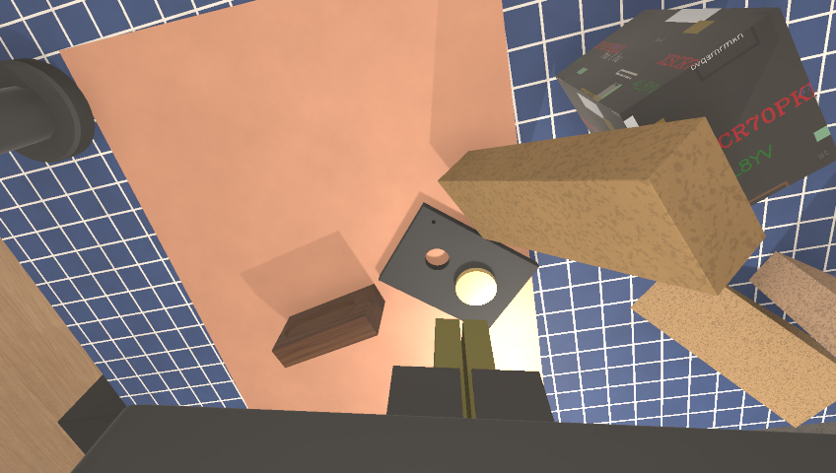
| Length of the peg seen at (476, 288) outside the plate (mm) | 7 |
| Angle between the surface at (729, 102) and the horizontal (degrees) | 0 |
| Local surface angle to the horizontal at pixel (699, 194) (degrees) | 31 |
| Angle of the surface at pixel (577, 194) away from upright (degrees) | 31 |
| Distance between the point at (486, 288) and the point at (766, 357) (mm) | 282 |
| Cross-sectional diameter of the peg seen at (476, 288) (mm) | 42 |
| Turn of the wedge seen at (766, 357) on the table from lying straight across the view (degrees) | 30 |
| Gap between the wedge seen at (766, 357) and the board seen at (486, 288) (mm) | 116 |
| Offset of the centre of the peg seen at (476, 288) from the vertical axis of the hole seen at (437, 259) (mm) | 50 |
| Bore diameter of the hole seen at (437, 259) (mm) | 25 |
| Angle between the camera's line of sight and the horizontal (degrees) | 63 |
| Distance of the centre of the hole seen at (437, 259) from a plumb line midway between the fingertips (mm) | 128 |
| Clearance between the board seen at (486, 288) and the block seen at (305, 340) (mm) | 12 |
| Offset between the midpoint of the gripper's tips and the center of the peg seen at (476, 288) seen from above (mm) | 159 |
